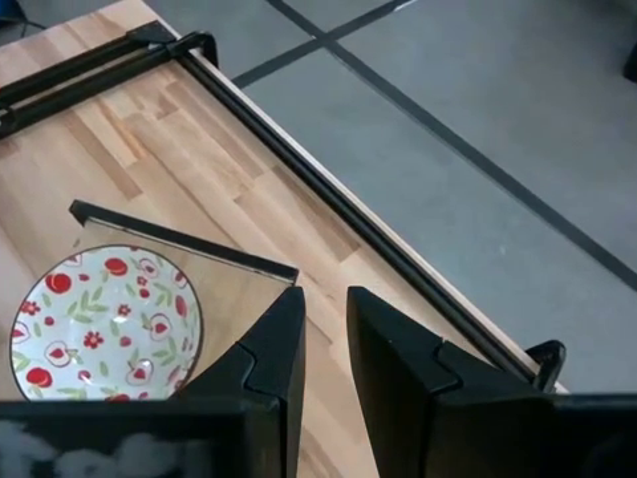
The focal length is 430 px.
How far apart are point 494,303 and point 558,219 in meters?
0.497

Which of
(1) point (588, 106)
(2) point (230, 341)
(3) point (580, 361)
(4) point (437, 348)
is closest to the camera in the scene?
(4) point (437, 348)

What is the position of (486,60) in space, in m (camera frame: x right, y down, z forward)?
(0.839, -0.896, 2.212)

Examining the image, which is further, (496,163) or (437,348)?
(496,163)

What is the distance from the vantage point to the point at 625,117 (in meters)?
2.099

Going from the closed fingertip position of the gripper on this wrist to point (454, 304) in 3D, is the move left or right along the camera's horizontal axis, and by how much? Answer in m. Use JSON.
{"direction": "right", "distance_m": 0.165}

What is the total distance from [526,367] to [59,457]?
0.576m

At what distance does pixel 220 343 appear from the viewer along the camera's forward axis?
34.9cm

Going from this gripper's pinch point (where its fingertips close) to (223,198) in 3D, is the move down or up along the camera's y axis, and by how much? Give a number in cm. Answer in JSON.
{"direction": "up", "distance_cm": 7.4}

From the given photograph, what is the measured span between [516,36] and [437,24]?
42.4cm

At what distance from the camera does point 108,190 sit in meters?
0.573

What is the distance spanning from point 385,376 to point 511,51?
8.504 feet

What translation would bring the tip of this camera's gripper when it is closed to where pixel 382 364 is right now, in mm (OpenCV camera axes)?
(7, 5, -30)

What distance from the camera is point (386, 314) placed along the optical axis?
0.291ft

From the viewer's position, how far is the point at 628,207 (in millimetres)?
1827

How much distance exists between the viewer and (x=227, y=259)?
36.7cm

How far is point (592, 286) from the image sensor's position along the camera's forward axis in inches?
63.87

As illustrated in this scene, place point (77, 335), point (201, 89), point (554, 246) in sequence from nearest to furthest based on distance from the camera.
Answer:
point (77, 335), point (201, 89), point (554, 246)

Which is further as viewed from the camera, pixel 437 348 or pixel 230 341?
pixel 230 341

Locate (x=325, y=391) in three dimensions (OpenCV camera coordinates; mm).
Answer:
(7, 170, 486)

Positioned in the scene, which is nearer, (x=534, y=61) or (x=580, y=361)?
(x=580, y=361)

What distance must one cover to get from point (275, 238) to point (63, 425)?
540mm

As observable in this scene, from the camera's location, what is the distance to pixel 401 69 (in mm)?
2117

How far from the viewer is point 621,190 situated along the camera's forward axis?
1873 millimetres

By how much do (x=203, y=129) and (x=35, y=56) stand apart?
0.317 meters

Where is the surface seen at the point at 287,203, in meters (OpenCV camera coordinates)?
(-0.044, -0.049, 0.602)

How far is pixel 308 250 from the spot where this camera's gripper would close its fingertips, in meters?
0.461
